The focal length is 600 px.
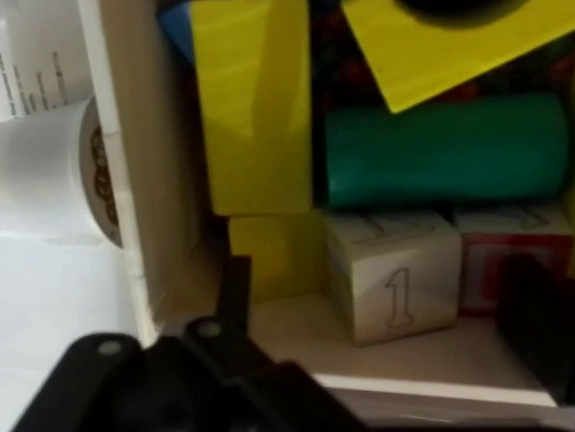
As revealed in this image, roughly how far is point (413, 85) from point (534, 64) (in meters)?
0.04

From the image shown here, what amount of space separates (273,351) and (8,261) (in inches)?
5.38

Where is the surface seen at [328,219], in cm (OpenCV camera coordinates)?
(1.1, 0.1, 16.9)

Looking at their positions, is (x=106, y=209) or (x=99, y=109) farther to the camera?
(x=106, y=209)

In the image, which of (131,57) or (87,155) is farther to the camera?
(87,155)

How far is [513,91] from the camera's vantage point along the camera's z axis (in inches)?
6.36

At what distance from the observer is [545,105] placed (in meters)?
0.15

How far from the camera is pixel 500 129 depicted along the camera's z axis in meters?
0.15

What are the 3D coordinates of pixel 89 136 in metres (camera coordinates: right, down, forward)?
(-0.055, -0.022, 0.167)

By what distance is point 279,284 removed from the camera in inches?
7.23

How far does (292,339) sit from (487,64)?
88 millimetres

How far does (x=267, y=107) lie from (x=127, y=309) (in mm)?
126

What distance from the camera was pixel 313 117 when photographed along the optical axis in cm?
16.8

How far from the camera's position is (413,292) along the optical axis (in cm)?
16.1

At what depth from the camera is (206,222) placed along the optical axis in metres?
0.20

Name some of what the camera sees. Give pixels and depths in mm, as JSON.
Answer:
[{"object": "beige box", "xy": [144, 97], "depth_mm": 153}, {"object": "green cylinder", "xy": [448, 149], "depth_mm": 155}, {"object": "yellow arch", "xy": [472, 56], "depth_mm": 142}, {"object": "yellow block", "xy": [254, 97], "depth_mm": 157}, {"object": "red-framed cube", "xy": [489, 249], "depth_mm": 159}, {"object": "white cup", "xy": [29, 175], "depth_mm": 171}]

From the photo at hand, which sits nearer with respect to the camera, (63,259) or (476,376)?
(476,376)

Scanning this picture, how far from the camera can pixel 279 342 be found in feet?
0.56
